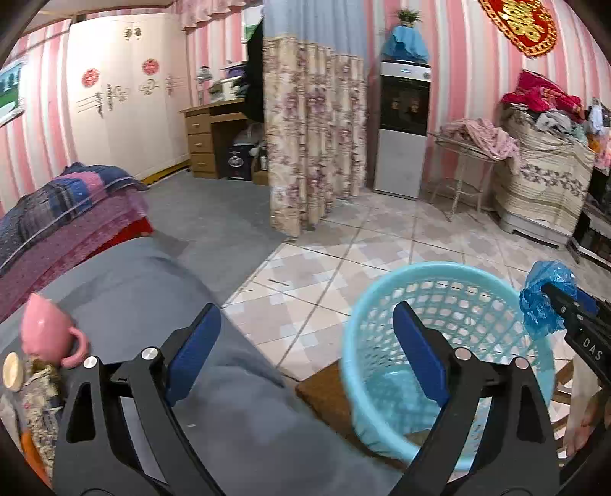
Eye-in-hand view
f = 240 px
Input: Which is the more faraway one, the spot at (384, 388) or the spot at (284, 212)?
Output: That's the spot at (284, 212).
Input: Tell me the distance from the camera to the spot at (397, 221). Roughly is fine.
Output: It's 1361 millimeters away.
Input: Given the spot at (411, 398) and the spot at (332, 71), return the one closer to the camera.
Output: The spot at (411, 398), it seems.
